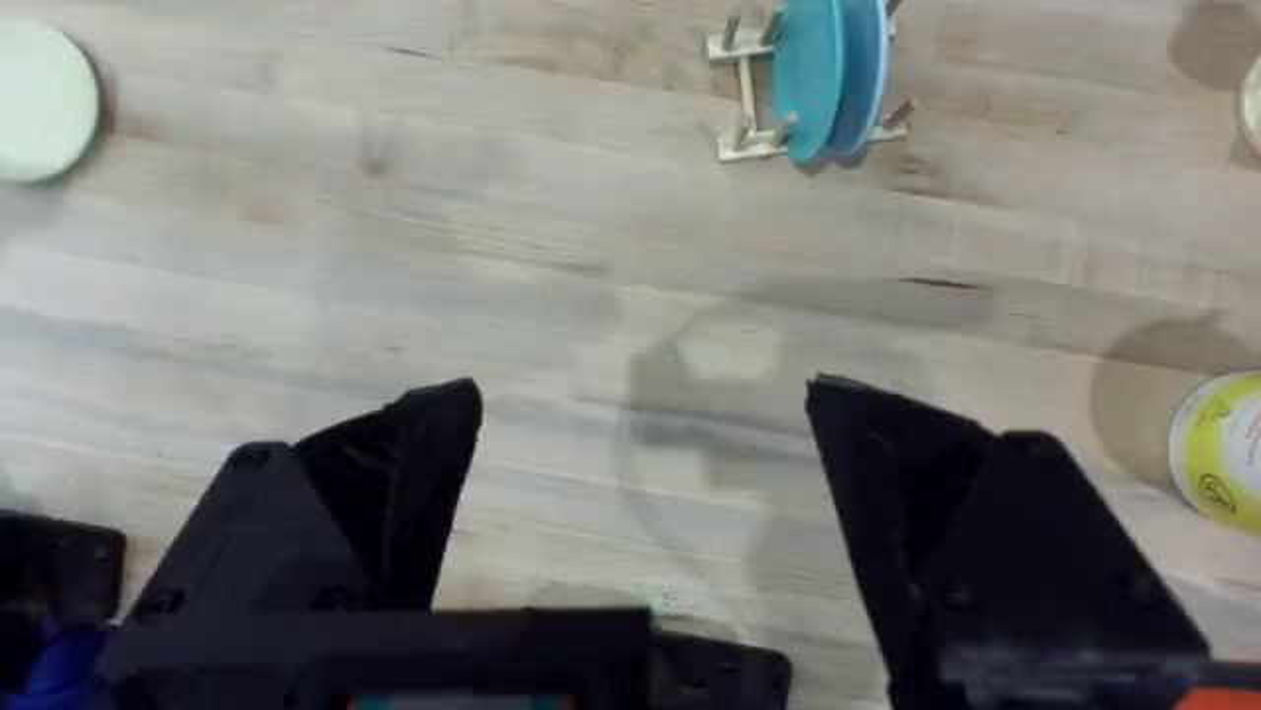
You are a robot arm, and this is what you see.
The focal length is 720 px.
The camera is 51.2 centimeters above the table.
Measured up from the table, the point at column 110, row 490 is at 0.0 centimeters.
